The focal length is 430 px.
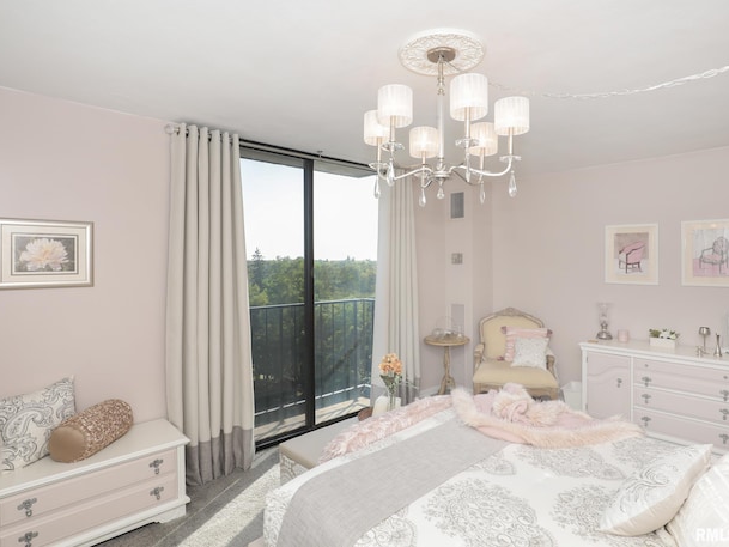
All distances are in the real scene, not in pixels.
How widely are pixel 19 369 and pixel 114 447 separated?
0.71m

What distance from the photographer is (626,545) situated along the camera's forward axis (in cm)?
139

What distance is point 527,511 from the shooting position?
5.14 feet

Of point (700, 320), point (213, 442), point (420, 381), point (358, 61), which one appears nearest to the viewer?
point (358, 61)

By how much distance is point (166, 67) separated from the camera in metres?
2.19

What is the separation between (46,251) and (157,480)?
154 centimetres

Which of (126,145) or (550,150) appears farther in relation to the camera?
(550,150)

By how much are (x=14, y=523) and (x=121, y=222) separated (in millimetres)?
1759

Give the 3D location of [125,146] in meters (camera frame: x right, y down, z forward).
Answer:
(-1.60, -0.85, 2.89)

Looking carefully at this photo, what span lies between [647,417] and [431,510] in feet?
10.1

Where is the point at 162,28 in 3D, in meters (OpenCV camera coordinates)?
(-0.85, -1.04, 1.82)

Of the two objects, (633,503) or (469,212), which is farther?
(469,212)

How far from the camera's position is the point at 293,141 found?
351 centimetres

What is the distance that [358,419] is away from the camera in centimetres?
299

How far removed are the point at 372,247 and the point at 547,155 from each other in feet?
6.20

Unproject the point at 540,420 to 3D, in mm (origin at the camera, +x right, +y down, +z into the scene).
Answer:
(955, 798, 2317)

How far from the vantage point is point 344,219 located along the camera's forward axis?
4303 mm

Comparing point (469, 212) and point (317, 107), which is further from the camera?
point (469, 212)

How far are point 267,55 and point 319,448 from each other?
2157 millimetres

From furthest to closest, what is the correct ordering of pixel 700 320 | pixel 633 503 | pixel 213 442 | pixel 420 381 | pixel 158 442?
pixel 420 381
pixel 700 320
pixel 213 442
pixel 158 442
pixel 633 503

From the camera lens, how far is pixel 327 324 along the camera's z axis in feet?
13.8

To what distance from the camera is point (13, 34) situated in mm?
1880

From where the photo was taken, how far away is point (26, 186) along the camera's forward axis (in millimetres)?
2549
